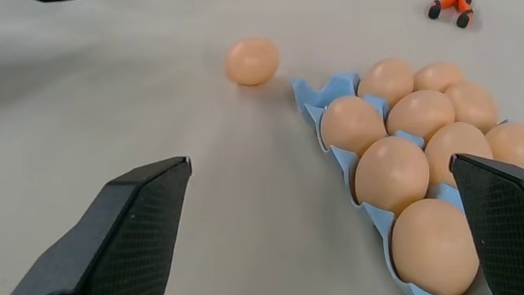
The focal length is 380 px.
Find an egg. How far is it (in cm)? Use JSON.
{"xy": [251, 62], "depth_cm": 31.5}
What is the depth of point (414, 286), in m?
0.167
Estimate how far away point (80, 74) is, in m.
0.317
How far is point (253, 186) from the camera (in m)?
0.242
